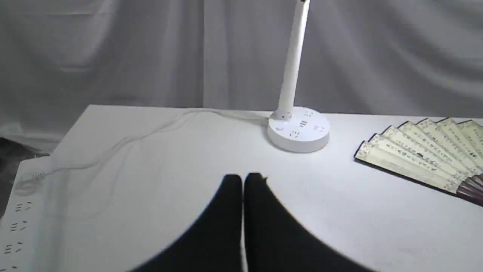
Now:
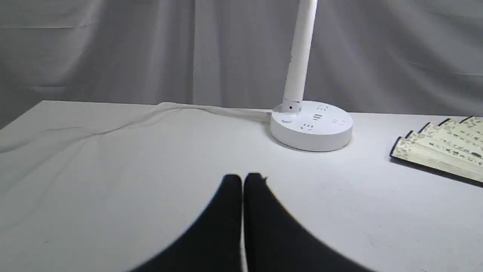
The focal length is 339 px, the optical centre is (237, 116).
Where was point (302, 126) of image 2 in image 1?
[291, 133]
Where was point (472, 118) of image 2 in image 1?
[426, 120]
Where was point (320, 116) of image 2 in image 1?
[305, 123]
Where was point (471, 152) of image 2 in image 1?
[416, 153]
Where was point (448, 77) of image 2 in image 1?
[435, 58]
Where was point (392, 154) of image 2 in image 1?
[355, 155]
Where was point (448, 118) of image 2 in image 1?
[408, 119]
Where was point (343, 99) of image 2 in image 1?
[338, 78]
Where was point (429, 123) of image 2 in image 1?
[390, 126]
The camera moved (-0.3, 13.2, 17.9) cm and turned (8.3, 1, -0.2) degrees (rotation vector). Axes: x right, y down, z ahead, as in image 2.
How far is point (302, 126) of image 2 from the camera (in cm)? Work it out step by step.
Same point in image 1: (291, 133)
Lens distortion: small
With the camera's turn undone = (291, 133) rotated by (-8.3, -1, 0.2) degrees = (286, 183)
Disparity in y = 183 - 126 = 57 px
Pixels from centre = 183 - 116 = 67 px
Depth = (focal length * move down - pixels from centre * move ahead) / disparity = (339 * 13.2 - 67 * 17.9) / 57 = (4474.8 - 1199.3) / 57 = 3275.5 / 57 = 57.5 cm
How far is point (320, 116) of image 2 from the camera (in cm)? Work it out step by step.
Same point in image 1: (305, 123)
Lens distortion: small
With the camera's turn undone = (305, 123) rotated by (-8.3, -1, 0.2) degrees = (300, 173)
Disparity in y = 173 - 116 = 57 px
Pixels from centre = 173 - 116 = 57 px
Depth = (focal length * move down - pixels from centre * move ahead) / disparity = (339 * 13.2 - 57 * 17.9) / 57 = (4474.8 - 1020.3) / 57 = 3454.5 / 57 = 60.6 cm
